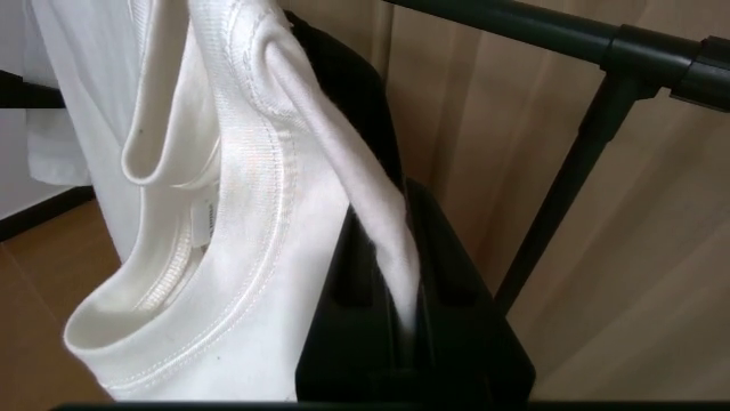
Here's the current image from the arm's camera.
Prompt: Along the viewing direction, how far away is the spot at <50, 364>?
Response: 111.2 cm.

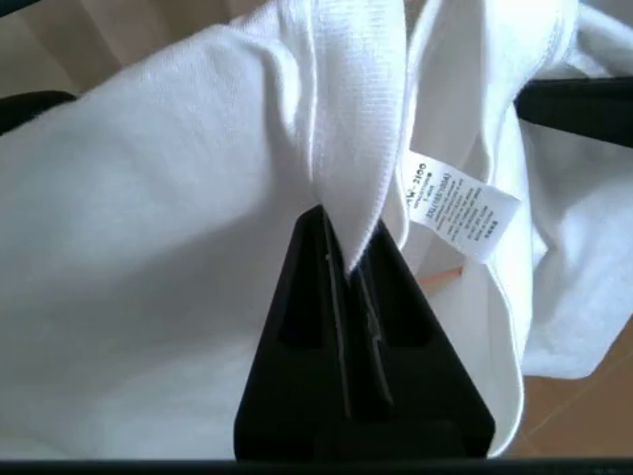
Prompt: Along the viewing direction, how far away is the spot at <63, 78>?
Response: 63.3 cm.

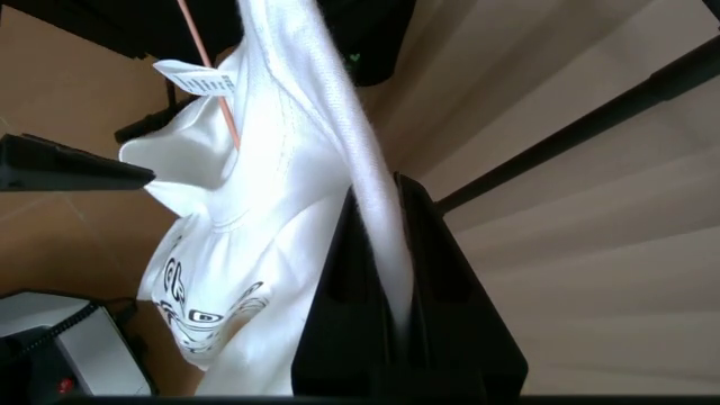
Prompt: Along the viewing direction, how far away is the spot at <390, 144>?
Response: 123.8 cm.

